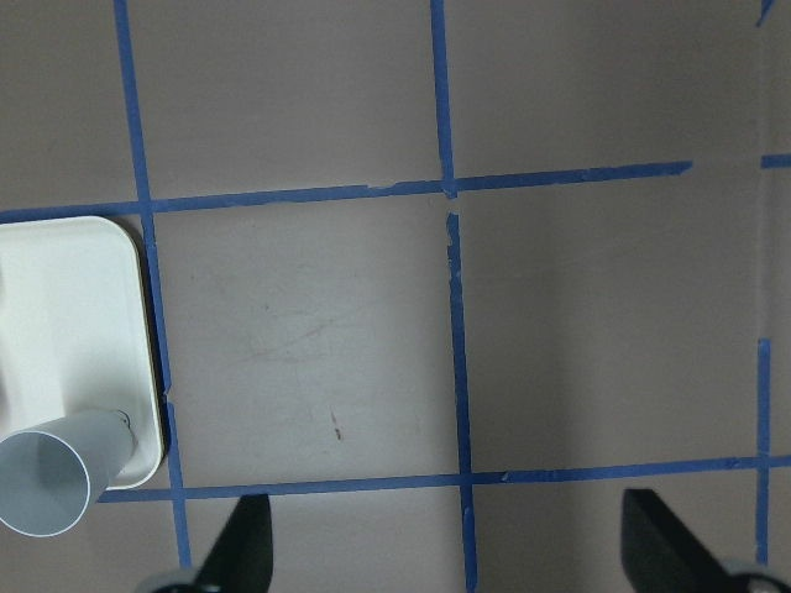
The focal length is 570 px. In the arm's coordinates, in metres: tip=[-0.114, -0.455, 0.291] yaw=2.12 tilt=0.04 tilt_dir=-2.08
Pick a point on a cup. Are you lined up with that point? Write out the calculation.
Cup: at (58, 463)
Spot straight below the gripper: (425, 341)
Error right in the picture ≈ -0.288 m
Error up in the picture ≈ -0.088 m
Picture right, in the arm's axes = (cos(yaw), sin(yaw)) = (cos(2.12), sin(2.12)) = (-0.522, 0.853)
Picture up, in the arm's axes = (-sin(yaw), cos(yaw)) = (-0.853, -0.522)
Move = error right × picture right + error up × picture up = -0.288 × (-0.522, 0.853) + (-0.088) × (-0.853, -0.522) = (0.225, -0.200) m
Goal = tip + move = (-0.114, -0.455) + (0.225, -0.200) = (0.111, -0.655) m
Length of the move = √(0.225² + (-0.200)²) = 0.301 m
Lined up (within 0.02 m)? 0.301 ≥ 0.02, so no
